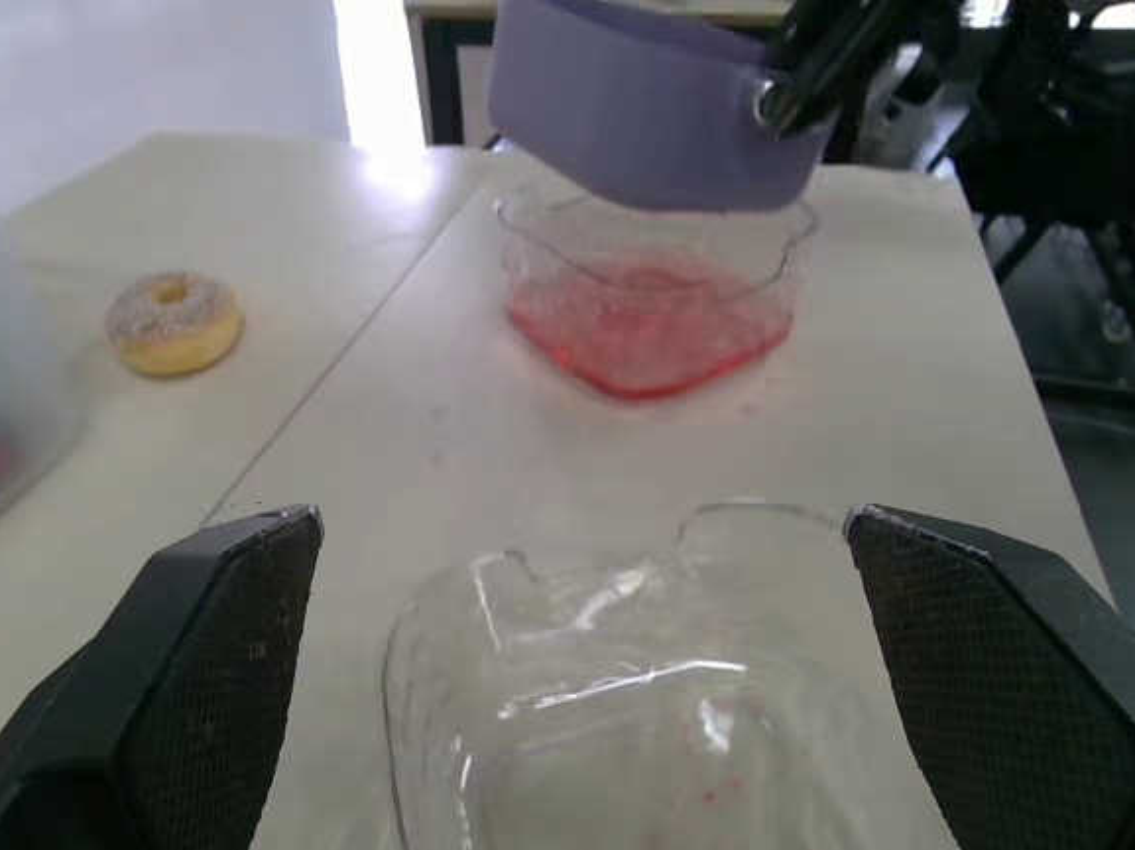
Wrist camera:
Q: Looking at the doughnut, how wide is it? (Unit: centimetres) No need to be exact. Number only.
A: 7
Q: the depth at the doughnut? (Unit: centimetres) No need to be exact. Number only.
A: 44
